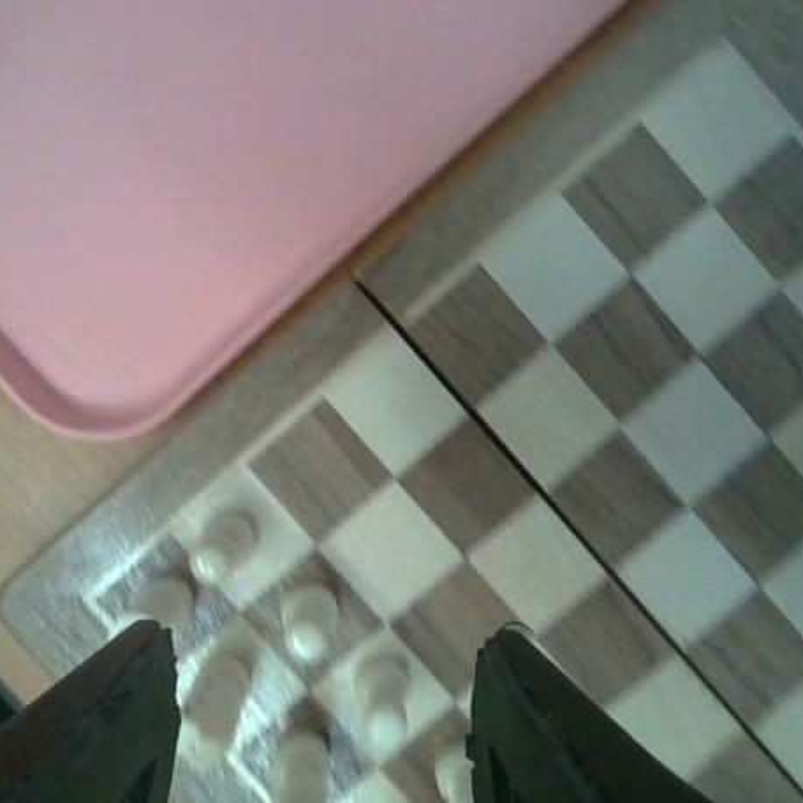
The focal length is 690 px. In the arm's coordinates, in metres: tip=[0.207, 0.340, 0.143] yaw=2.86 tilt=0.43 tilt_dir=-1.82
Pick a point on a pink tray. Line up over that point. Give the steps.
Pink tray: pixel (108, 184)
Going straight down, the gripper lands at: (337, 531)
Gap right in the image: about -0.074 m
Gap up in the image: about 0.106 m
Image right, in the arm's axes = (cos(yaw), sin(yaw)) = (cos(2.86), sin(2.86)) = (-0.961, 0.278)
Image up, in the arm's axes = (-sin(yaw), cos(yaw)) = (-0.278, -0.961)
Move = gap right * image right + gap up * image up = -0.074 * (-0.961, 0.278) + 0.106 * (-0.278, -0.961) = (0.042, -0.122) m
Goal = tip + move = (0.207, 0.340) + (0.042, -0.122) = (0.249, 0.218) m
Distance to move = sqrt(0.042^2 + (-0.122)^2) = 0.129 m
Lined up before moving (within 0.02 m)? 0.129 >= 0.02, so no
